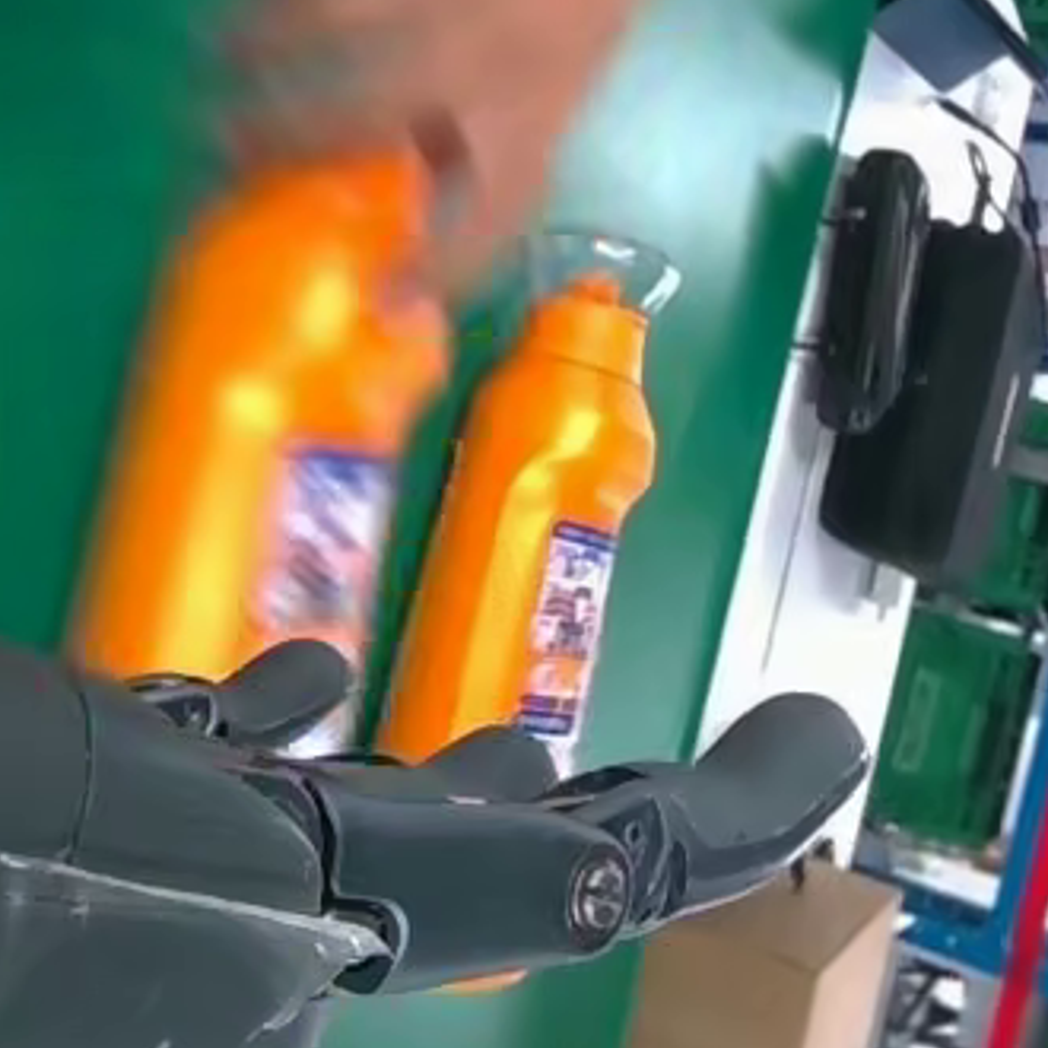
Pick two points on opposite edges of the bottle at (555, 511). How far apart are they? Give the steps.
True size ≈ 6.8 cm
Edge pixels: (448, 482), (616, 528)
Apparent size = √((616 - 448)² + (528 - 482)²) = 174 px
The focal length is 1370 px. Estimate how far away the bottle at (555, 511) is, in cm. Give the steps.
Distance = focal length · true size / apparent size = 1370 · 6.8 / 174 = 53.5 cm
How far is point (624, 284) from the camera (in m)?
0.552
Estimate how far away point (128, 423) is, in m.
0.398
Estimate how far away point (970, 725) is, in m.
2.360
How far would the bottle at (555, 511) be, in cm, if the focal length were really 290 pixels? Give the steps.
Distance = focal length · true size / apparent size = 290 · 6.8 / 174 = 11.3 cm
